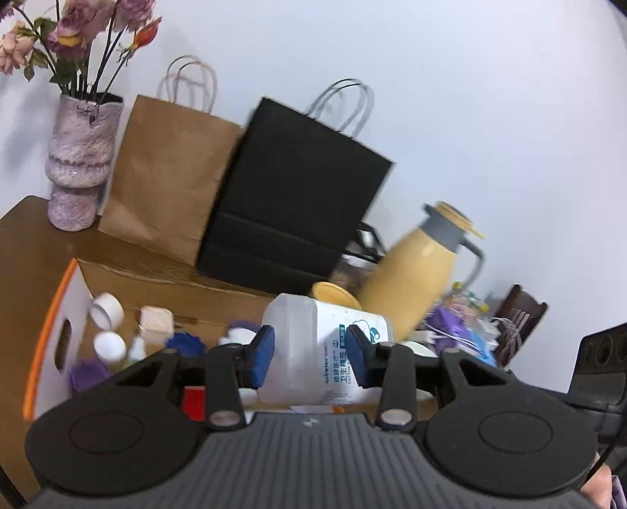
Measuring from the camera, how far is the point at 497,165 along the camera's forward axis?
0.683 meters

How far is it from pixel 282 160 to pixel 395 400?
0.435m

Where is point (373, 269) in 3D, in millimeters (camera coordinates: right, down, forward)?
(130, 18, 608)

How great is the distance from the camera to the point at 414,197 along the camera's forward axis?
26.67 inches

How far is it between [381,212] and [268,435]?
0.664m

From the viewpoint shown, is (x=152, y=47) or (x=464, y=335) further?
(x=464, y=335)

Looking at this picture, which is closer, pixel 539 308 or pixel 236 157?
pixel 236 157

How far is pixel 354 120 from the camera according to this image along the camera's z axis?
54.0cm

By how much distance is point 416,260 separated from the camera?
19.51 inches

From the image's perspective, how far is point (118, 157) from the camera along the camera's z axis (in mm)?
422

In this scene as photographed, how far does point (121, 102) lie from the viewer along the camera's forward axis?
1.226ft

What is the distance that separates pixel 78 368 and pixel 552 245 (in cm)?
153.8

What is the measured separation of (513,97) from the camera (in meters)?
0.570

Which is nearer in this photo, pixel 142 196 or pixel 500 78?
pixel 142 196

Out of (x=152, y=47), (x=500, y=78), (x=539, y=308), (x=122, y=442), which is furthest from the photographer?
(x=539, y=308)

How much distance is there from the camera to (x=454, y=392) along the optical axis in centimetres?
6.8

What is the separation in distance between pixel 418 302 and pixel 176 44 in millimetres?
649

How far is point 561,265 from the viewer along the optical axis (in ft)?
3.450

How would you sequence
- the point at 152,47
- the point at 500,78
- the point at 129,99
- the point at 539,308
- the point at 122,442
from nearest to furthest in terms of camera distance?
1. the point at 122,442
2. the point at 152,47
3. the point at 129,99
4. the point at 500,78
5. the point at 539,308

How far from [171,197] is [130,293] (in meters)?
0.195

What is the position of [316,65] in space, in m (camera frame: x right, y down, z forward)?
(0.010, -0.364, 0.459)

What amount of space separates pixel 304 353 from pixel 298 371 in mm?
10

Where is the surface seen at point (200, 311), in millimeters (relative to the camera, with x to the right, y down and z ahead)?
(-161, 73, 398)
